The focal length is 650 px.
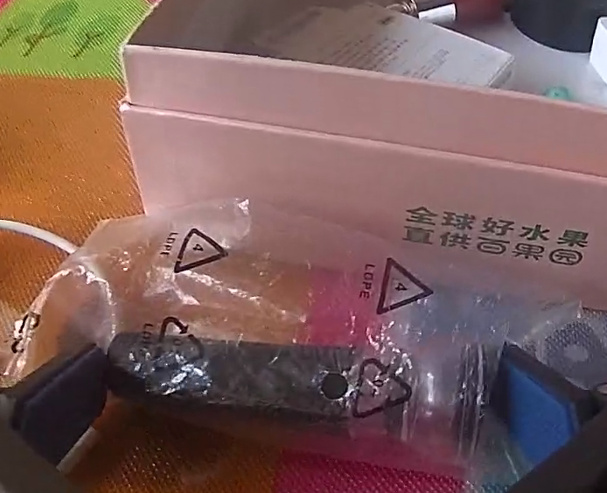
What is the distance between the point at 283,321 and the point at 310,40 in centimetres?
12.9

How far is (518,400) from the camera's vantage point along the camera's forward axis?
11.1 cm

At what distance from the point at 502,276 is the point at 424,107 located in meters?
0.058

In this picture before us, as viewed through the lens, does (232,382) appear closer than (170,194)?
Yes

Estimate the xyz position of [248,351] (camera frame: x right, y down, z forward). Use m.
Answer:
(-0.011, 0.021, 0.128)

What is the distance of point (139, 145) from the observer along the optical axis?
0.556ft

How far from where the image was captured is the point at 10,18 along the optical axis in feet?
0.981

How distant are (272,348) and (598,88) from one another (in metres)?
0.199

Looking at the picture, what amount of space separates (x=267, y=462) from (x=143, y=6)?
23.6 cm

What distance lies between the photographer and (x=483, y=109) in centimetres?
13.8

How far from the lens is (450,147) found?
147 millimetres

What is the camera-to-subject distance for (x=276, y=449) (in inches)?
6.06

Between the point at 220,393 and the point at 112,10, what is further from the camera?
the point at 112,10

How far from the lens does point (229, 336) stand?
12.9cm

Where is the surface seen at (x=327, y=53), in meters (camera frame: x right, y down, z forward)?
(0.008, -0.067, 0.220)

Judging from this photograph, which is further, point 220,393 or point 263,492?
point 263,492

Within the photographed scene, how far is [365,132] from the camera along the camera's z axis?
5.89 inches

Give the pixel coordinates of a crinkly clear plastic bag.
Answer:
(238, 372)
